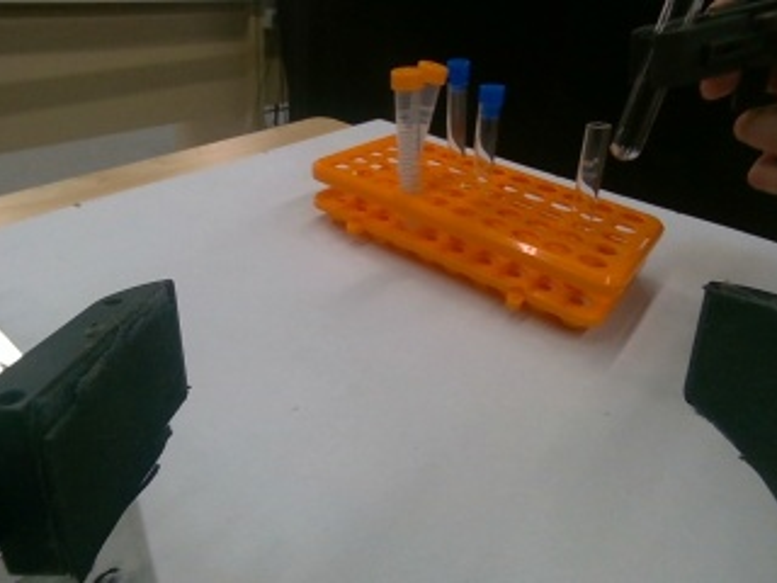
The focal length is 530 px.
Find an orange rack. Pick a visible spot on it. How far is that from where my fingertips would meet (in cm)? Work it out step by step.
Where the fingertips would meet: at (425, 300), depth ≈ 11.2 cm
Orange rack: at (547, 246), depth ≈ 33.5 cm
Forward = object depth − fingertip depth = 33.5 − 11.2 = 22.3 cm
Right of the fingertips ≈ 9.8 cm
Down from the fingertips ≈ -3.0 cm
Distance = √(forward² + right² + down²) = √(22.3² + 9.8² + (-3.0)²) = 24.5 cm
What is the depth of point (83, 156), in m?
1.781
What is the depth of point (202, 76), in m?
1.723
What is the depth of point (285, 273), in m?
0.368
